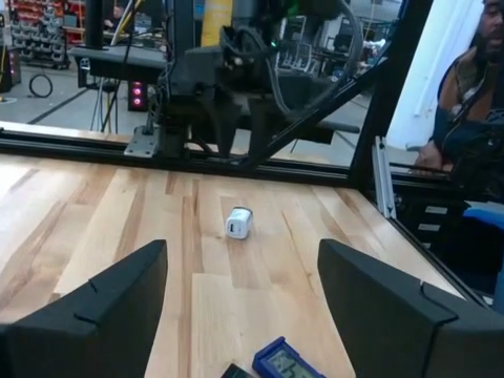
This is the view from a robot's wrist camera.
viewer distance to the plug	43.5cm
